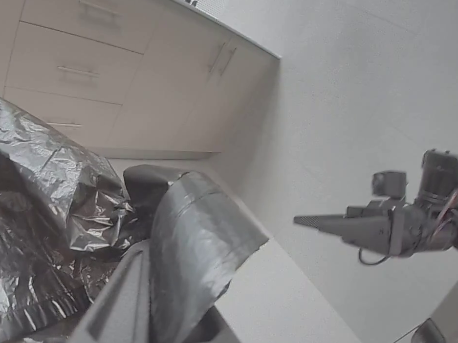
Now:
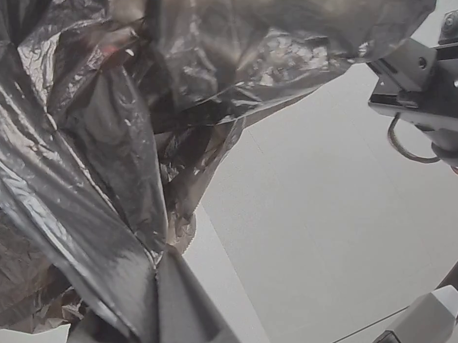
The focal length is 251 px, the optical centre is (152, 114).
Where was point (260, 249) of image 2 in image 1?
[344, 272]
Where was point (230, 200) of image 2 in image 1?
[305, 234]
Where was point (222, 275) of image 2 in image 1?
[313, 306]
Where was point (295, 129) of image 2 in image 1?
[343, 150]
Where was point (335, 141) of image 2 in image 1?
[383, 150]
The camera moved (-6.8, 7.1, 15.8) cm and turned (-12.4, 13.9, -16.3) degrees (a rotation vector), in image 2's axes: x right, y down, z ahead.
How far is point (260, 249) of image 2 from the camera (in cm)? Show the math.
Match in image 1: (344, 272)
Lens distortion: too large to triangulate
Depth by eye ~ 99.3 cm
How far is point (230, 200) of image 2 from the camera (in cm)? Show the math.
Match in image 1: (305, 234)
Lens distortion: too large to triangulate
Depth by eye ~ 112.7 cm
